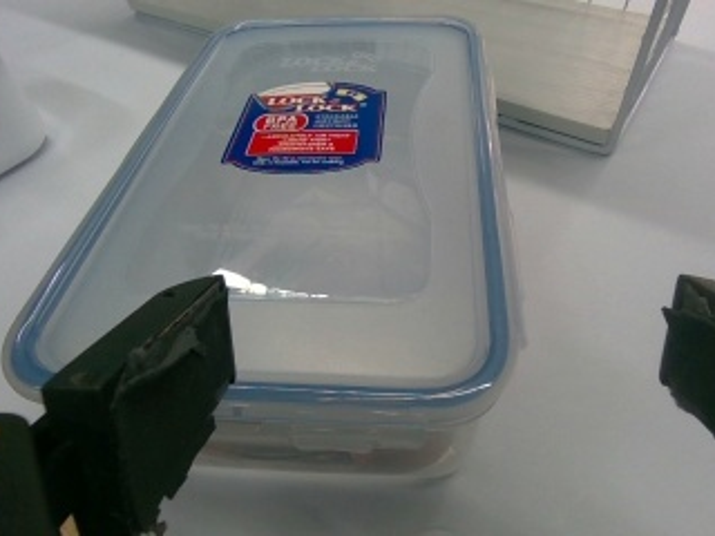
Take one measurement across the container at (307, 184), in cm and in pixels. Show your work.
Actual size ≈ 12.5 cm
Opposite edges: (77, 231), (510, 250)
Apparent size = sqrt((510 - 77)^2 + (250 - 231)^2) = 433 px
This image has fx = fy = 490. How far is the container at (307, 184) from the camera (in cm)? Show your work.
Depth = focal length * actual size / apparent size = 490 * 12.5 / 433 = 14.1 cm
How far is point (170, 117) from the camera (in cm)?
17.7
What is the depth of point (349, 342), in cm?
11.4
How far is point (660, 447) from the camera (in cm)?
16.5
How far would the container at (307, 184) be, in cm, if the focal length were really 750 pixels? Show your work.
Depth = focal length * actual size / apparent size = 750 * 12.5 / 433 = 21.7 cm
